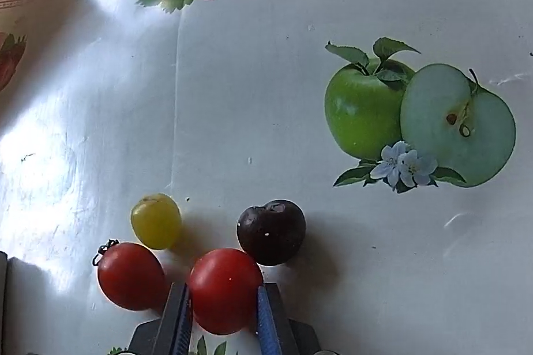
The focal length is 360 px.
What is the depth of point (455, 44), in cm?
13.6
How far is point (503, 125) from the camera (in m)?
0.117
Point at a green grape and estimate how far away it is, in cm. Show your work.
Pixel: (156, 227)
Edges: (151, 195), (162, 249)
Apparent size = √((162 - 151)² + (249 - 195)²) = 55 px
True size ≈ 2.6 cm
Depth = focal length · true size / apparent size = 360 · 2.6 / 55 = 17.0 cm
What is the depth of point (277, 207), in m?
0.136
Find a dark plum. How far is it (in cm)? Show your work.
Pixel: (271, 232)
Edges: (239, 243), (306, 224)
Apparent size = √((306 - 239)² + (243 - 224)²) = 70 px
True size ≈ 2.7 cm
Depth = focal length · true size / apparent size = 360 · 2.7 / 70 = 13.9 cm
